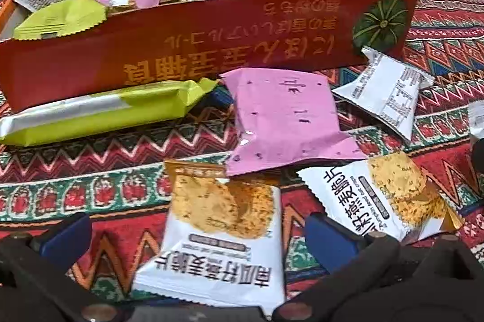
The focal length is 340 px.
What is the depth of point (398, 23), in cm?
22.9
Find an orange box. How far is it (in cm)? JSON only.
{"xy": [204, 48], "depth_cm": 21.1}
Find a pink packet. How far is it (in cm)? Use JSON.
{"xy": [287, 119], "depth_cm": 18.3}
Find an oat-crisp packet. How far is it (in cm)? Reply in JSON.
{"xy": [219, 236], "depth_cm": 14.2}
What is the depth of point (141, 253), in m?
0.15
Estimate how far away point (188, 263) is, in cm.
13.2
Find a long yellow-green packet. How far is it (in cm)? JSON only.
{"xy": [105, 114], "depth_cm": 18.3}
